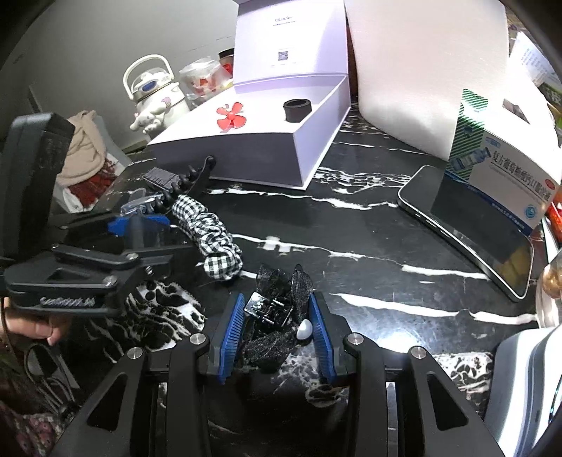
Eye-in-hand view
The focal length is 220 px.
point column 197, row 114 vs point column 179, row 335, which is further away
A. point column 179, row 335
B. point column 197, row 114
B

What's the camera's distance to point column 412, row 155?
A. 19.4 centimeters
B. 11.1 centimeters
C. 3.7 centimeters
D. 6.4 centimeters
A

How far away from the viewer does point column 350, row 142 sit?
A. 13.0 centimeters
B. 22.8 centimeters
B

is point column 445, row 320 further away than 4 centimeters from cam
A. Yes
B. No
A

In this image, is point column 312, row 195 over 10 centimeters away from the camera?
A. Yes
B. No
A

Find the distance between point column 197, row 114 and point column 179, row 335.
A. 20.6 centimeters
B. 13.0 centimeters
C. 32.8 centimeters
C

More than 30 centimeters between the camera and point column 398, row 133?
A. Yes
B. No
B

Judging from the image, how far is point column 350, row 142 from point column 398, row 133?
A. 6.6 centimeters
B. 3.0 centimeters
A

